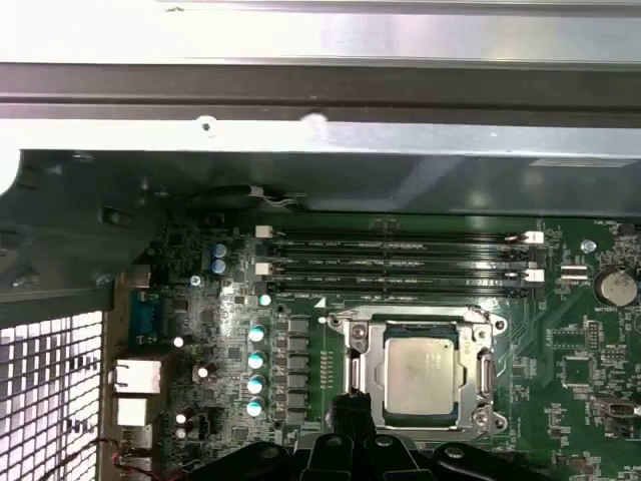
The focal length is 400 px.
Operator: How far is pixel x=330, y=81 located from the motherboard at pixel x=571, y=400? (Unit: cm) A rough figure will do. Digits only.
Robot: 23
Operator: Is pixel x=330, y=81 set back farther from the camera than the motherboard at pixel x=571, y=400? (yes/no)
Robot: no
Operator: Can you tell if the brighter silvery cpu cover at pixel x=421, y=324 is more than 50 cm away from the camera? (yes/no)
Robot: no
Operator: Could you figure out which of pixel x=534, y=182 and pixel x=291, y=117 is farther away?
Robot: pixel x=534, y=182
